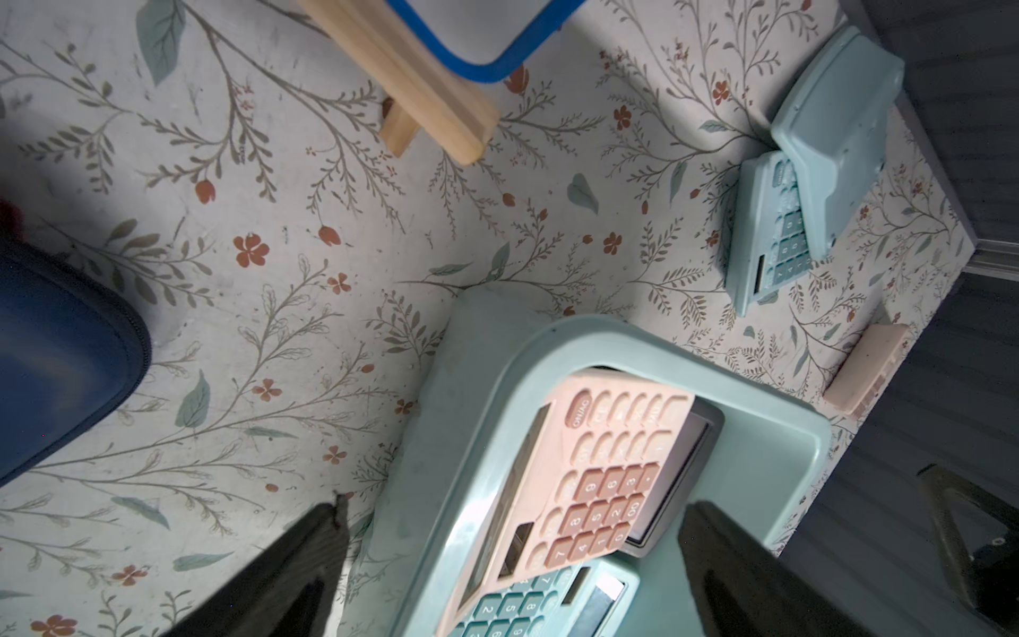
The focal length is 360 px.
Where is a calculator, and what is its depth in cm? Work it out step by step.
Pixel: (769, 257)
Endpoints: (748, 160), (771, 293)
Apparent size = √((771 - 748)² + (293 - 160)²) = 135 px
Actual size ≈ 11.8 cm
Distance from the camera = focal length · actual size / apparent size = 360 · 11.8 / 135 = 31.5 cm
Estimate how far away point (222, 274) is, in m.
0.19
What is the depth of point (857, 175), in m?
0.31
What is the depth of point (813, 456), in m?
0.20
